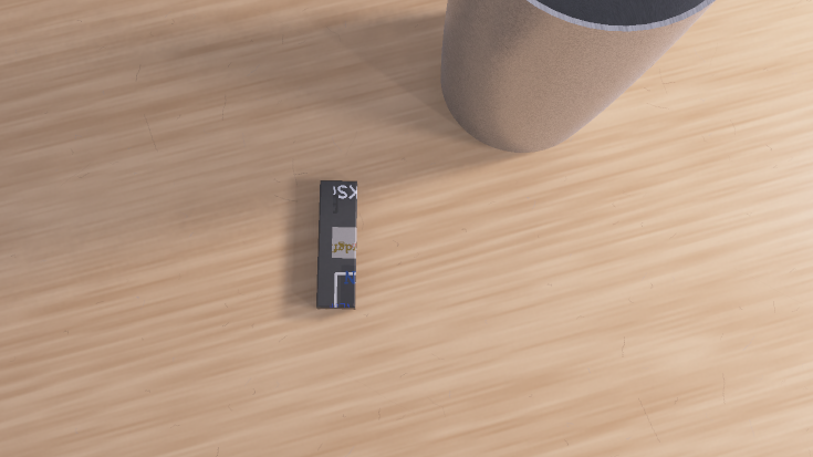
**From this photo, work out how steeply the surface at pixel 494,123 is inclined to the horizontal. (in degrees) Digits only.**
85

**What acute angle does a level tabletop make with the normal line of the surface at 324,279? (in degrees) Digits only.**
89

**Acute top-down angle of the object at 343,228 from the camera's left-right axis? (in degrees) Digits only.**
90

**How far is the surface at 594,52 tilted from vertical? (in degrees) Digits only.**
0

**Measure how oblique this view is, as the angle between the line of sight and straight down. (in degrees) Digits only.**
14

